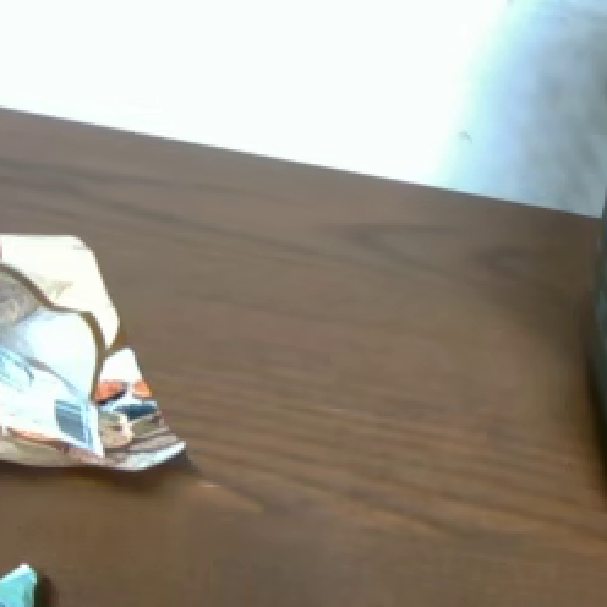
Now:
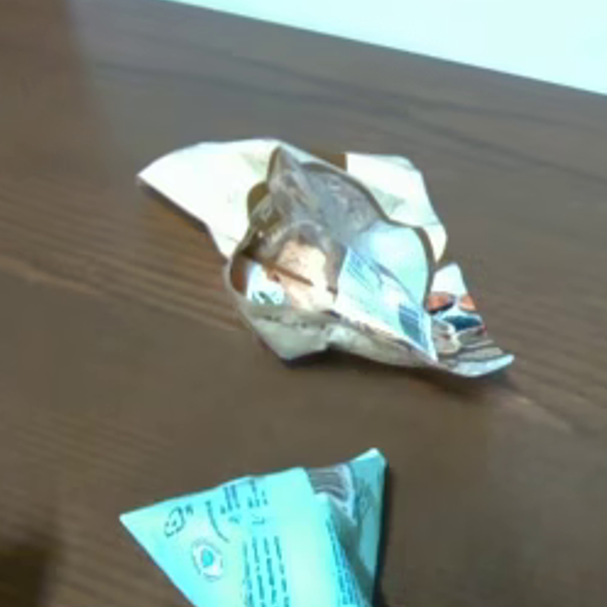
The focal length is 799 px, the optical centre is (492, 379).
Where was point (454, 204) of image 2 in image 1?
[132, 283]
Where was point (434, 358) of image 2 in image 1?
[99, 454]
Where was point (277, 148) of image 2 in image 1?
out of view
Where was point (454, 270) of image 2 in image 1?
[127, 355]
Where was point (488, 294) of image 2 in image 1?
[169, 377]
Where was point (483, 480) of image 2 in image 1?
[162, 579]
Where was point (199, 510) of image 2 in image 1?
out of view
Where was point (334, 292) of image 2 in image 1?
out of view
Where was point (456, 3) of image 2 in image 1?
[129, 73]
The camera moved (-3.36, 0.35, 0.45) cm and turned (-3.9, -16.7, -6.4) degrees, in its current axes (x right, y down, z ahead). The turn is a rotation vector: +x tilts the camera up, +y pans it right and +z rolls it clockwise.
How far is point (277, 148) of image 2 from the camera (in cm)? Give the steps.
Same point in image 1: out of view, so can't triangulate
Depth by eye ≈ 36.0 cm
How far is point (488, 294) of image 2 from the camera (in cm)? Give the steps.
Same point in image 1: (169, 377)
Lens distortion: small
Corrected for the turn = (169, 377) rotated by (3.9, 16.7, 6.4) degrees = (422, 303)
Shift in x = 422 − 488 = -66 px
Pixels from centre = 422 − 492 = -70 px
Depth = (focal length × move right − pixels from centre × move ahead) / shift = (799 × (-3.36) − (-70) × 0.45) / (-66) = (-2684.64 − (-31.5)) / (-66) = -2653.14 / (-66) = 40.2 cm
